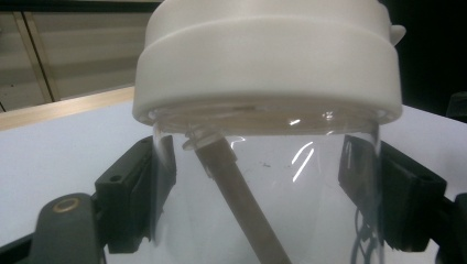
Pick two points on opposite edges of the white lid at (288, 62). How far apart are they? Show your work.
Actual size ≈ 7.6 cm
Edge pixels: (139, 62), (397, 62)
Size in pixels = 397 - 139 = 258 px
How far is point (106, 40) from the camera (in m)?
1.30
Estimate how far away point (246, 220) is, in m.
0.06
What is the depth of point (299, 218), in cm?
6.2
